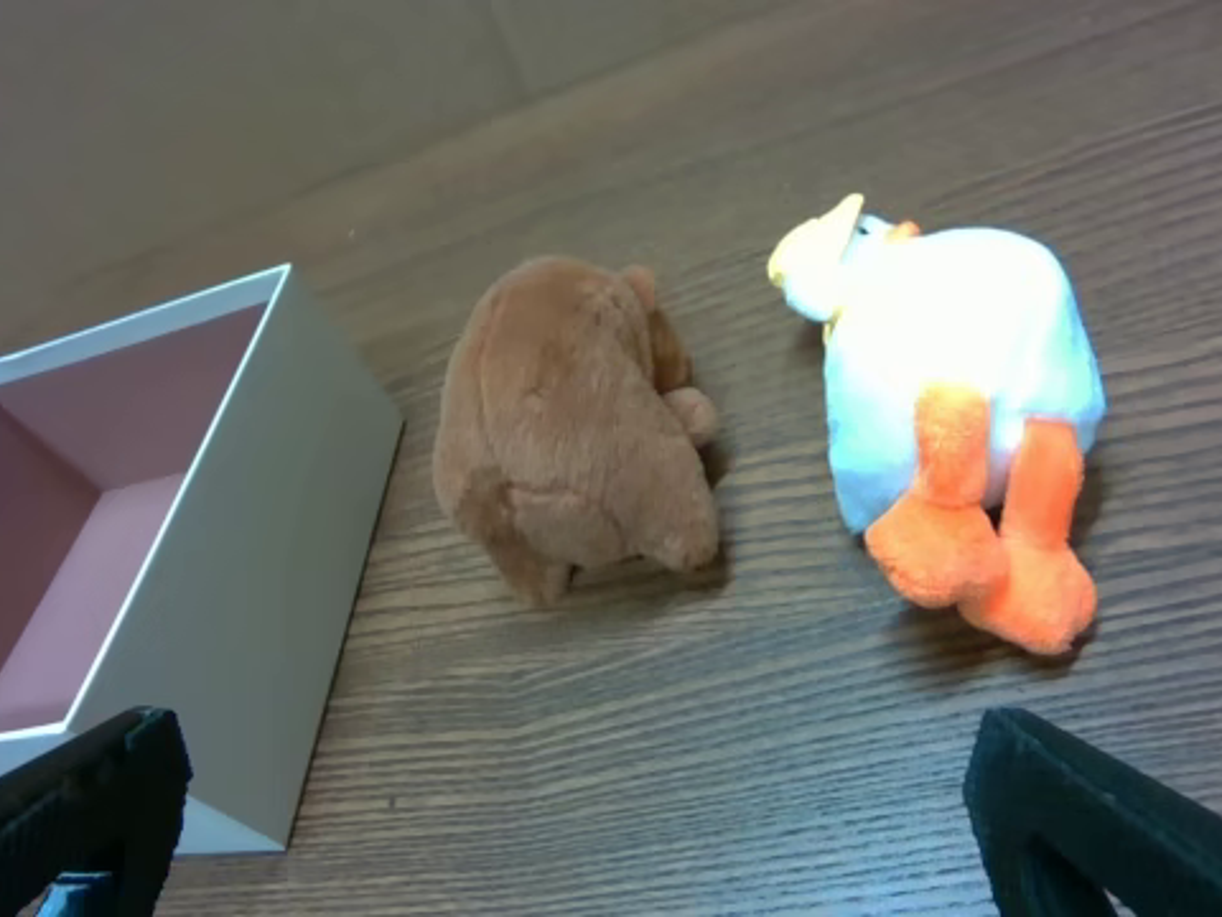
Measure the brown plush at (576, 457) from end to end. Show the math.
Actual span ≈ 10.0 cm
Edge pixels: (530, 261), (603, 569)
Apparent span = √((603 - 530)² + (569 - 261)²) = 317 px
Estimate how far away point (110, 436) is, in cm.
40.4
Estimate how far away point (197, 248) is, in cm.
63.4
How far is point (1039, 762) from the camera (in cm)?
8.0
